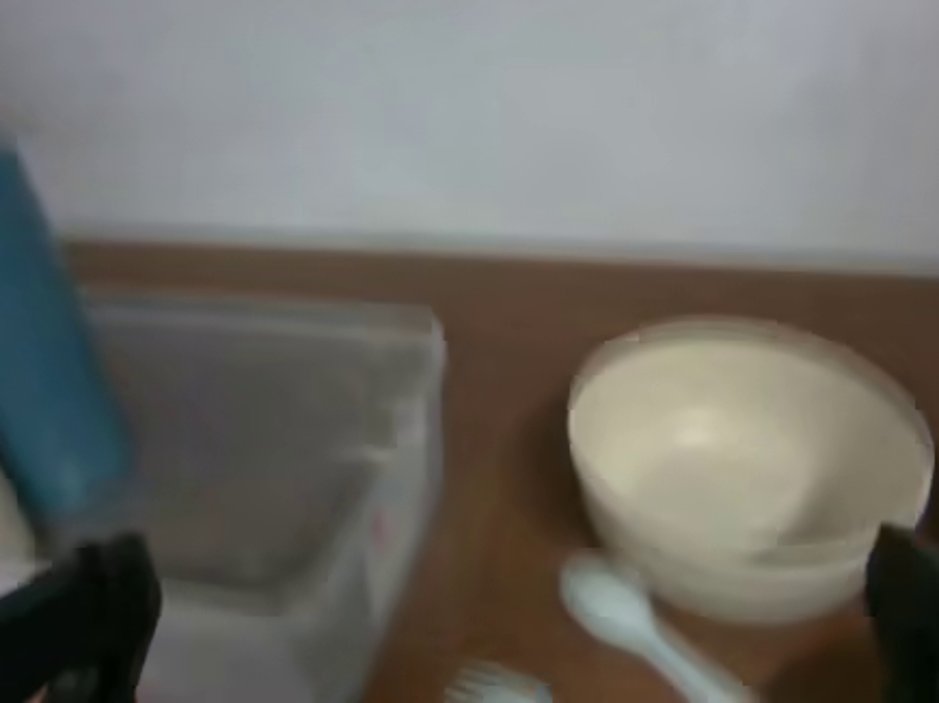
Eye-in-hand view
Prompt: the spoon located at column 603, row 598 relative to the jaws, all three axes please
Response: 50 millimeters to the right, then 190 millimeters down, then 173 millimeters forward

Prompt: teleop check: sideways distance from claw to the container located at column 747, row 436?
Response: 149 millimeters to the right

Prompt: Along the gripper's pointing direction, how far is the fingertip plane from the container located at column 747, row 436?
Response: about 277 millimeters

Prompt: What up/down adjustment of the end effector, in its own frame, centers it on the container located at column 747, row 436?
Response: 169 millimeters down

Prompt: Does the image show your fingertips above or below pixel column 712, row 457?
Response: below

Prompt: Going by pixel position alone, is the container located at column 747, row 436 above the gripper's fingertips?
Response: yes

